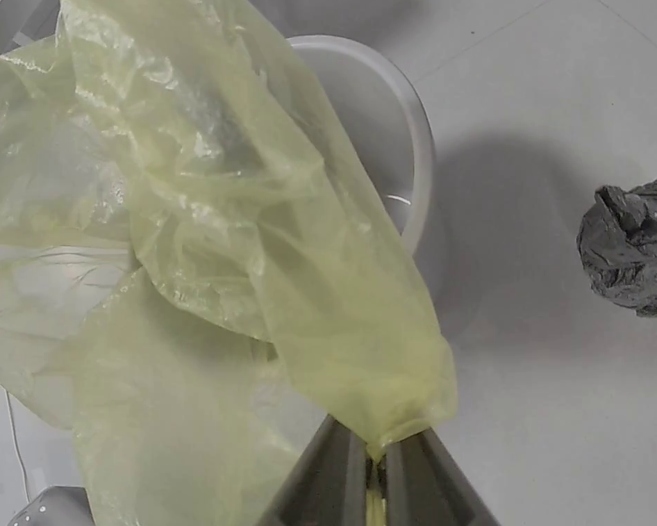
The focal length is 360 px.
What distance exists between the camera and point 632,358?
279mm

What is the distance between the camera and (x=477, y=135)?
39.3 centimetres

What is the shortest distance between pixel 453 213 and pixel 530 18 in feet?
1.031

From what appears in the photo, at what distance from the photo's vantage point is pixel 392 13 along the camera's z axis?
1.600 ft

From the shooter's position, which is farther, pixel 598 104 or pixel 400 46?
pixel 400 46

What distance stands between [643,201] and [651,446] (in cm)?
26.3

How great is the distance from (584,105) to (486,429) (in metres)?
0.383

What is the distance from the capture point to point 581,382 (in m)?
0.299

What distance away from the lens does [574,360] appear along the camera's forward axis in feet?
1.005

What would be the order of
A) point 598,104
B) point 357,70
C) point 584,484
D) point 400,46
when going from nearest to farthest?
point 357,70, point 584,484, point 598,104, point 400,46

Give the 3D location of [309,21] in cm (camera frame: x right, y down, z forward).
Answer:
(-4.4, -43.1, 56.5)

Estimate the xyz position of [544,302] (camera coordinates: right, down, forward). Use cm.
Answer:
(21.8, 4.6, 33.0)

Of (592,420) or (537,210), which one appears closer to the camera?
(592,420)

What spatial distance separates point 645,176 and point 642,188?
0.158 meters

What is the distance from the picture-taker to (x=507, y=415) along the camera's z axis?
326 millimetres

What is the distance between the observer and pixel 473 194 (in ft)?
1.259

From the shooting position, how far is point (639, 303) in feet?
0.732

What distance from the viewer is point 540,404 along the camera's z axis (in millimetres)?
313

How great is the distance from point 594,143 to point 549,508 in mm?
396

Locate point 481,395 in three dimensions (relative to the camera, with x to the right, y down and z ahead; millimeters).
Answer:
(152, 139, 341)

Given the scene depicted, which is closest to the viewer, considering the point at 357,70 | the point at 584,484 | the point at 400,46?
the point at 357,70

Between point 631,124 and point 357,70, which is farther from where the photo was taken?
point 631,124

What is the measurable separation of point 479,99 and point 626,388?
0.371 m
